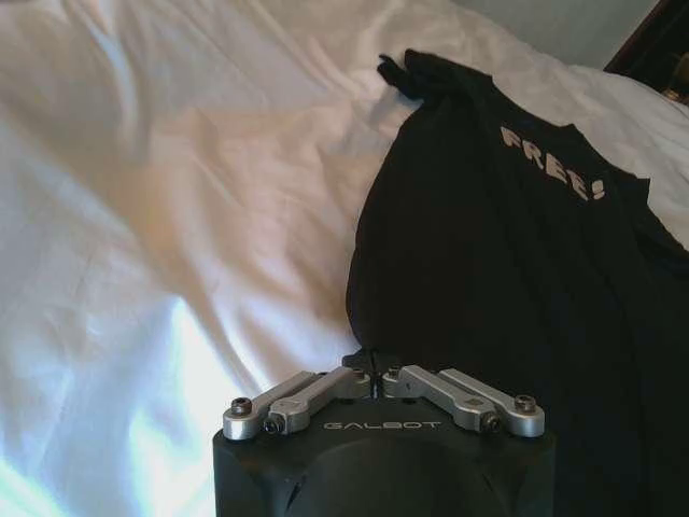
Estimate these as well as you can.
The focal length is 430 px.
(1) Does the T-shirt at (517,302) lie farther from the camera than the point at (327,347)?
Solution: yes
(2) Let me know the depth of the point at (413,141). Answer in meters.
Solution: approx. 0.424 m
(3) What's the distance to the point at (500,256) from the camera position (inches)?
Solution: approx. 14.2 in
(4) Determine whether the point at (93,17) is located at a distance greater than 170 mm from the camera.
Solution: yes
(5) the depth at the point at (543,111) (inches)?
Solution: approx. 31.1 in
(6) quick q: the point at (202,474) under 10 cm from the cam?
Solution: no
